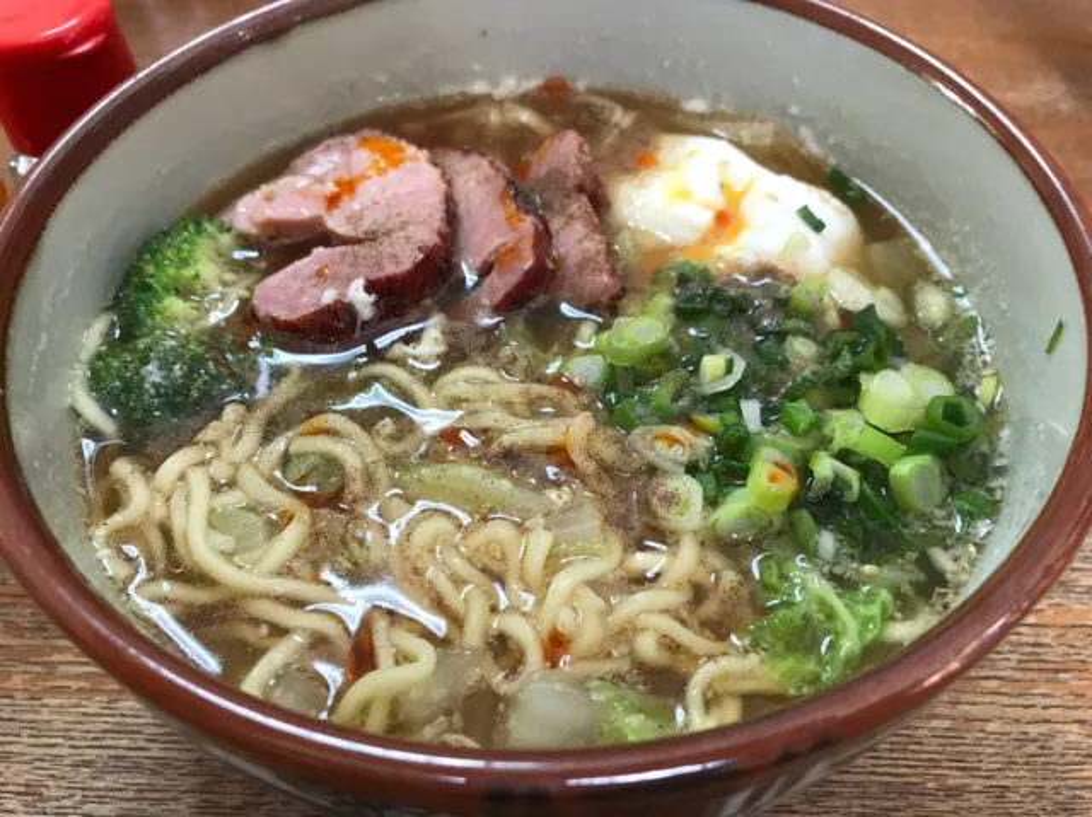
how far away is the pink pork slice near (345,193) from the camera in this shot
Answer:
12.3 inches.
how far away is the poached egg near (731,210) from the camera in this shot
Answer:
12.4 inches.
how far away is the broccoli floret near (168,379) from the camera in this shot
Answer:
11.0 inches.
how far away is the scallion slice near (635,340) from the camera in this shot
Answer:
11.2 inches.
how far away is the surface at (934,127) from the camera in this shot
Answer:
11.7 inches.
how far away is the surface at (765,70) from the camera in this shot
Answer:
12.7 inches.
